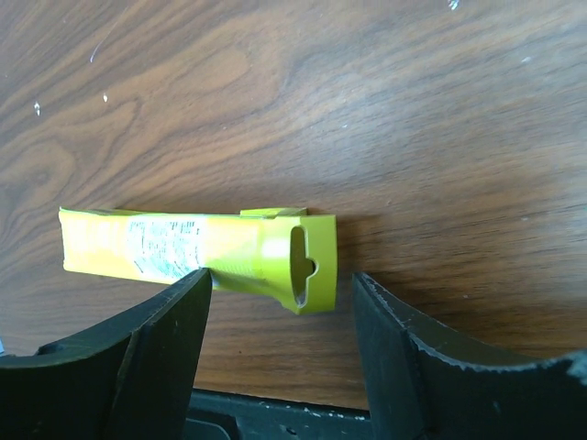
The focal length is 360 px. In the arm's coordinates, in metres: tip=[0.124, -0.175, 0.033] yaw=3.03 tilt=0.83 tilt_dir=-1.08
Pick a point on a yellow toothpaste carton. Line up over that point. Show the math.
Yellow toothpaste carton: at (276, 252)
Going straight down, the gripper lands at: (279, 281)
Gap right in the picture ≈ 0.009 m
Gap up in the picture ≈ 0.018 m
Picture right, in the arm's axes = (cos(yaw), sin(yaw)) = (cos(3.03), sin(3.03)) = (-0.994, 0.111)
Picture up, in the arm's axes = (-sin(yaw), cos(yaw)) = (-0.111, -0.994)
Move = gap right * picture right + gap up * picture up = 0.009 * (-0.994, 0.111) + 0.018 * (-0.111, -0.994) = (-0.011, -0.017) m
Target = tip + move = (0.124, -0.175) + (-0.011, -0.017) = (0.113, -0.192) m
Distance to move = sqrt((-0.011)^2 + (-0.017)^2) = 0.02025 m
Lined up before the move (within 0.02 m)? 0.02025 >= 0.02, so no
